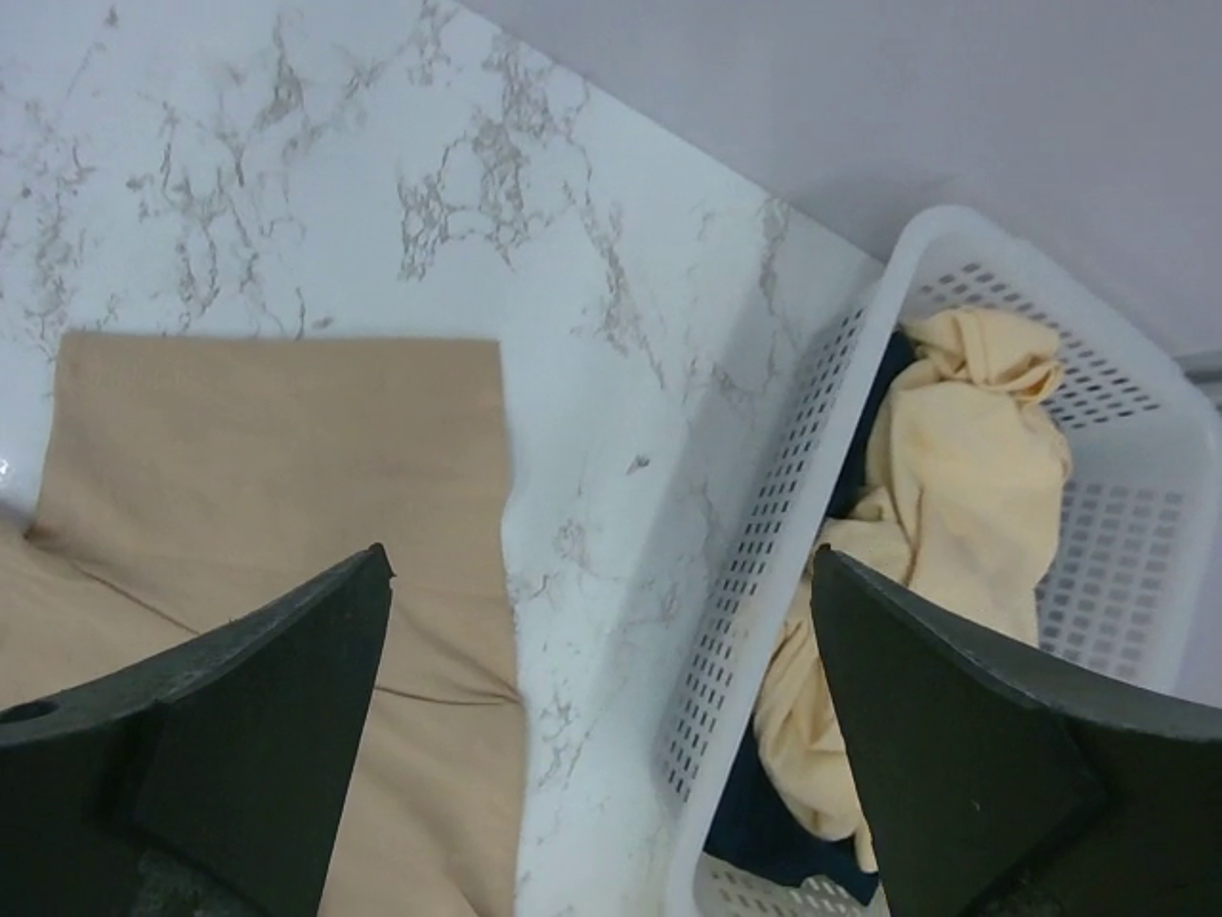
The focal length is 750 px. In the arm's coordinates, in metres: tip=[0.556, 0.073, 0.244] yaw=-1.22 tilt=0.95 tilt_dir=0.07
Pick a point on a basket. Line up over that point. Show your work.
Basket: pixel (1138, 520)
Going straight down, the gripper lands at: (429, 520)
Gap right in the image ≈ 0.399 m
Gap up in the image ≈ -0.006 m
Image right, in the arm's axes = (cos(yaw), sin(yaw)) = (cos(-1.22), sin(-1.22)) = (0.344, -0.939)
Image up, in the arm's axes = (-sin(yaw), cos(yaw)) = (0.939, 0.344)
Move = gap right · image right + gap up · image up = 0.399 · (0.344, -0.939) + (-0.006) · (0.939, 0.344) = (0.132, -0.377) m
Target = tip + move = (0.556, 0.073) + (0.132, -0.377) = (0.688, -0.304) m
Distance to move = √(0.132² + (-0.377)²) = 0.399 m
Lined up already (within 0.02 m)? 0.399 ≥ 0.02, so no
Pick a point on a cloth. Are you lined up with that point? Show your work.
Cloth: pixel (235, 463)
Going straight down, the gripper lands at: (429, 520)
Gap right in the image ≈ -0.085 m
Gap up in the image ≈ 0.027 m
Image right, in the arm's axes = (cos(yaw), sin(yaw)) = (cos(-1.22), sin(-1.22)) = (0.344, -0.939)
Image up, in the arm's axes = (-sin(yaw), cos(yaw)) = (0.939, 0.344)
Move = gap right · image right + gap up · image up = -0.085 · (0.344, -0.939) + 0.027 · (0.939, 0.344) = (-0.004, 0.089) m
Target = tip + move = (0.556, 0.073) + (-0.004, 0.089) = (0.552, 0.162) m
Distance to move = √((-0.004)² + 0.089²) = 0.089 m
Lined up (within 0.02 m)? 0.089 ≥ 0.02, so no
